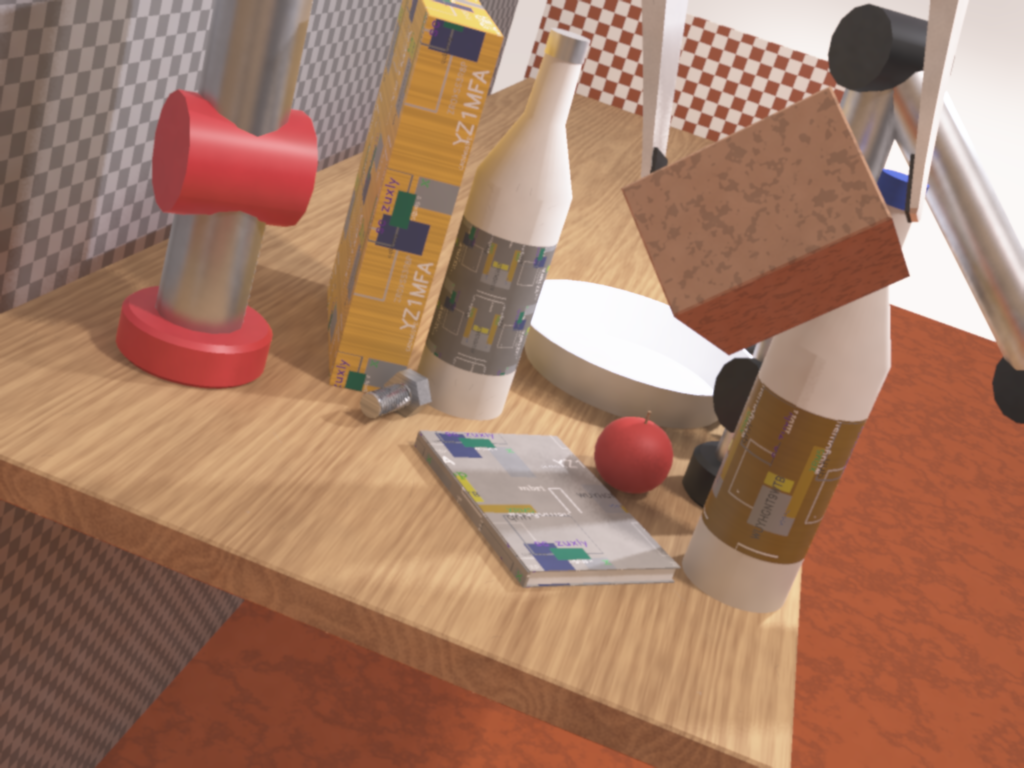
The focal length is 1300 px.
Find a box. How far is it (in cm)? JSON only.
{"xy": [768, 226], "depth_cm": 40.5}
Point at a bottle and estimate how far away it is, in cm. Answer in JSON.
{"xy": [793, 444], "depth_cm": 83.1}
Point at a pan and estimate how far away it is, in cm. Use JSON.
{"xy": [625, 349], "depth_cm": 127.2}
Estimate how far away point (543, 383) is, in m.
1.14
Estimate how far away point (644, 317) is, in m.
1.30
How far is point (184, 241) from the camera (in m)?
0.92
